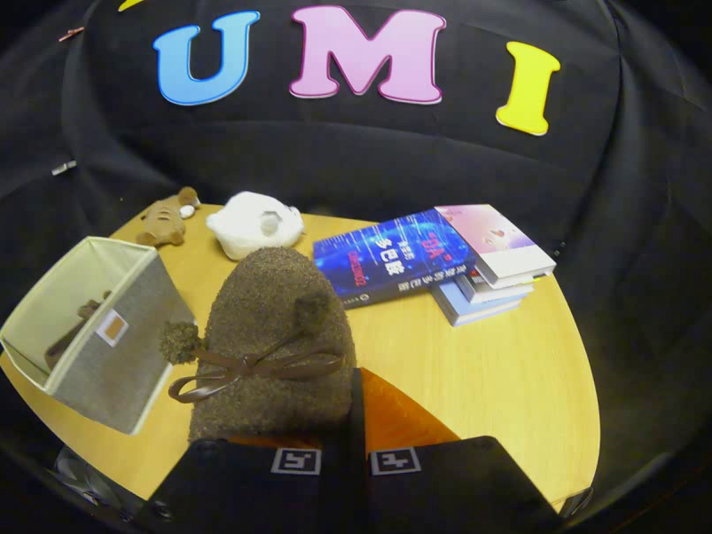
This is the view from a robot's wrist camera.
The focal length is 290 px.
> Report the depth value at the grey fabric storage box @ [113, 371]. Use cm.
22.9cm
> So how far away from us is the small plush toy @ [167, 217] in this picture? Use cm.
58.5cm
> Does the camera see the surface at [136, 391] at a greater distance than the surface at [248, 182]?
No
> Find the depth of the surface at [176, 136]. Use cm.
63.0cm
